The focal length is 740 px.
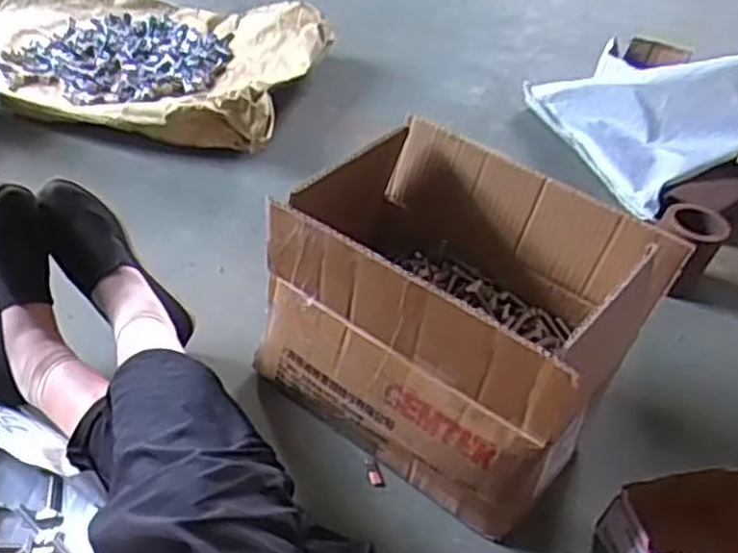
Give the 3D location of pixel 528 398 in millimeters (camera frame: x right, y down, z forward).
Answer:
(134, 106, 654)

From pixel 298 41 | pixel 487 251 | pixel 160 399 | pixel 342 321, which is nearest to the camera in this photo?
pixel 160 399

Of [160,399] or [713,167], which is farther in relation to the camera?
[713,167]

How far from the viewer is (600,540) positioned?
81.5 cm

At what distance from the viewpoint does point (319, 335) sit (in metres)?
0.80

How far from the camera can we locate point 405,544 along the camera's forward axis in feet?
2.56

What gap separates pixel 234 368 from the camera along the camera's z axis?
0.92 meters

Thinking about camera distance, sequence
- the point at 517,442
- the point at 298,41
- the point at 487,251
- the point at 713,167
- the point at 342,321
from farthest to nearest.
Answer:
the point at 298,41 > the point at 713,167 > the point at 487,251 > the point at 342,321 > the point at 517,442

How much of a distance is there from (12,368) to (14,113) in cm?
69.7

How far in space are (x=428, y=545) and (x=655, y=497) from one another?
0.23 m

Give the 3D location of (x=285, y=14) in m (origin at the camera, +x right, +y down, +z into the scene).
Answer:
(-0.171, -0.508, 1.516)

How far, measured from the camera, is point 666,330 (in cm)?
110.0

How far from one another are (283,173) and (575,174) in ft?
1.83

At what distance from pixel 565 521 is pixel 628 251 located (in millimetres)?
318

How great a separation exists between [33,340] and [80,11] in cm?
107.8

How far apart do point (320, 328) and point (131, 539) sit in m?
0.39

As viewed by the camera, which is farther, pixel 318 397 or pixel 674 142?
pixel 674 142

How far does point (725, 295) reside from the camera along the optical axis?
1203 mm

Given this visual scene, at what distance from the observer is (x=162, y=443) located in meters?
0.55

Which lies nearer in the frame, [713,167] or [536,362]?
[536,362]

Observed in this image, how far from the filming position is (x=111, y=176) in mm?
1179

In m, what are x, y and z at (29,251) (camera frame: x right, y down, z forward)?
(-0.380, -0.030, 0.798)

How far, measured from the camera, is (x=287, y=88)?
1.35 meters
